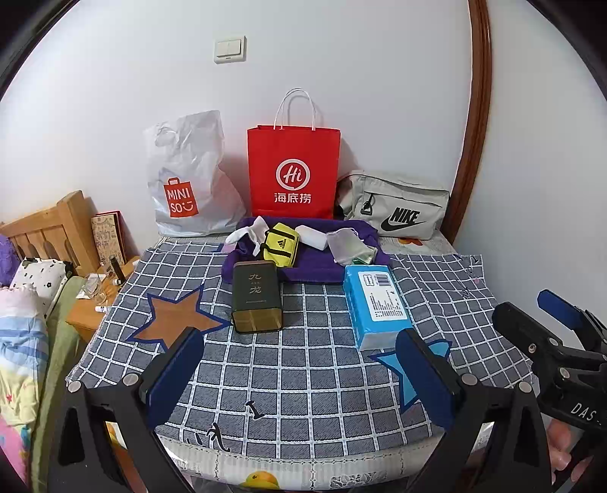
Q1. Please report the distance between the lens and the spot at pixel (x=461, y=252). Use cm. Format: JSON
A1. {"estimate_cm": 73.9}

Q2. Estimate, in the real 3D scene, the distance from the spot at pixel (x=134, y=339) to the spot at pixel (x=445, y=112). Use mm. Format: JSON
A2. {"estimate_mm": 1030}

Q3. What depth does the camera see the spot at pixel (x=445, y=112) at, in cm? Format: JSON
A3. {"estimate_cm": 53.9}

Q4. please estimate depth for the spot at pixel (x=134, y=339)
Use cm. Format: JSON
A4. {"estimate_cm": 32.4}

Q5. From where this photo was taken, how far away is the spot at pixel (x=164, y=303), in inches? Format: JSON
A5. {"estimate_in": 15.8}

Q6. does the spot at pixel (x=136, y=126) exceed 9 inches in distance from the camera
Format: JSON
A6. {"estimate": true}

